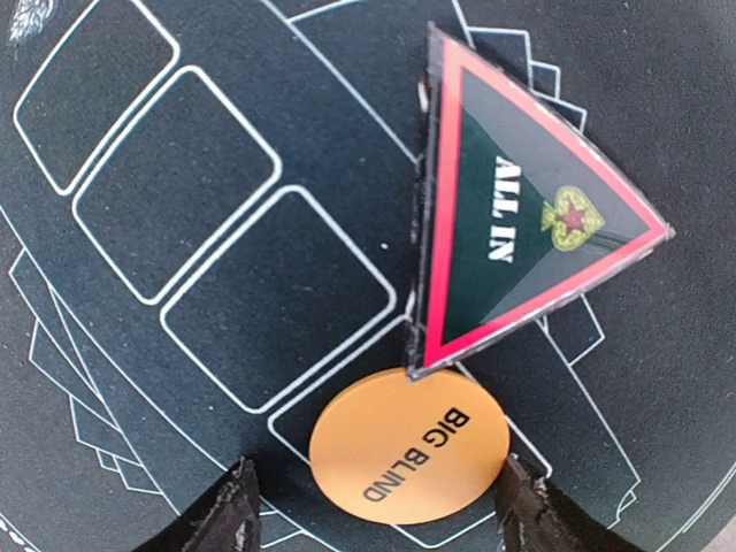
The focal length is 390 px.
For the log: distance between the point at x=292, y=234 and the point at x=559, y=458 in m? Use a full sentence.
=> Taking depth into account, the point at x=292, y=234 and the point at x=559, y=458 are 0.093 m apart.
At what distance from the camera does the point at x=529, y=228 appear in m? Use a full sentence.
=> The photo places the point at x=529, y=228 at a depth of 0.068 m.
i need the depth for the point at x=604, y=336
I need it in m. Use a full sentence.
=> The point at x=604, y=336 is at a depth of 0.085 m.
